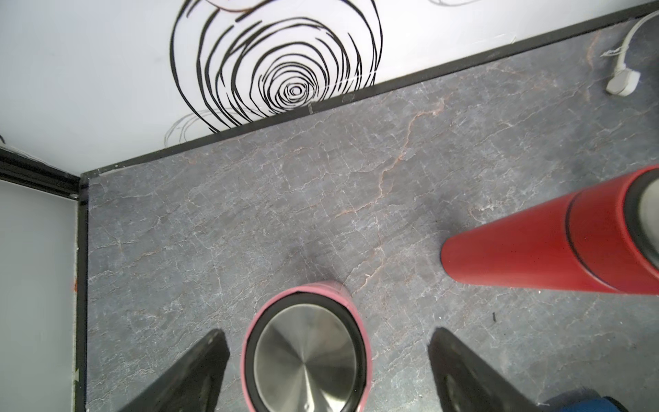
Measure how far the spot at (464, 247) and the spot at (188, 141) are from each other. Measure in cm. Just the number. 46.7
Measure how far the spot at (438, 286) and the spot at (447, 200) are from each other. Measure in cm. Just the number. 11.8
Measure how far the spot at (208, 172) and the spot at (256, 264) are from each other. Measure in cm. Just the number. 16.7
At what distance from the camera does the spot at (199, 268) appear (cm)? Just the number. 34.4
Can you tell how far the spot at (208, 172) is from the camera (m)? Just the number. 0.382
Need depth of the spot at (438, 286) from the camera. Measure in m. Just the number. 0.318
